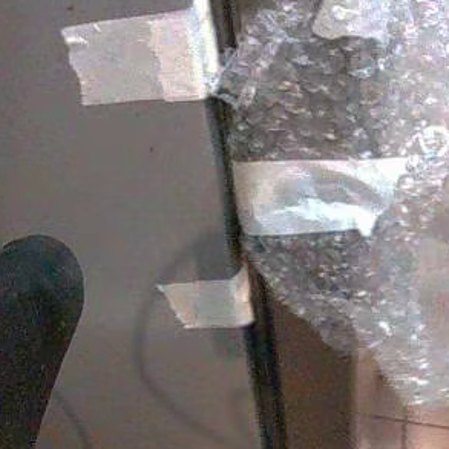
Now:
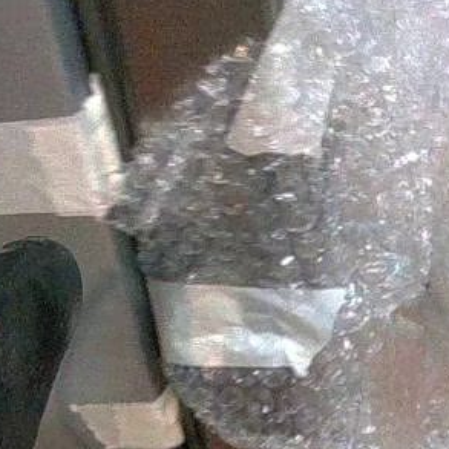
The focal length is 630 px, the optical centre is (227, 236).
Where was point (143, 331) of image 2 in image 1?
[227, 210]
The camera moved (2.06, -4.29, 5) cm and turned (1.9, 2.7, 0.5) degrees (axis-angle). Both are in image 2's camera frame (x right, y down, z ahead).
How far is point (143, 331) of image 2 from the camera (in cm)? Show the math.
In image 1: (227, 210)
Lens distortion: small
Corrected for the turn = (227, 210) rotated by (-1.9, -2.7, -0.5) degrees = (197, 231)
Shift in y = 231 - 331 = -100 px
Pixels from centre = 231 - 236 = -5 px
Depth = (focal length * move down - pixels from centre * move ahead) / shift = (630 * (-4.29) - (-5) * 5) / (-100) = (-2702.7 - (-25)) / (-100) = -2677.7 / (-100) = 26.8 cm
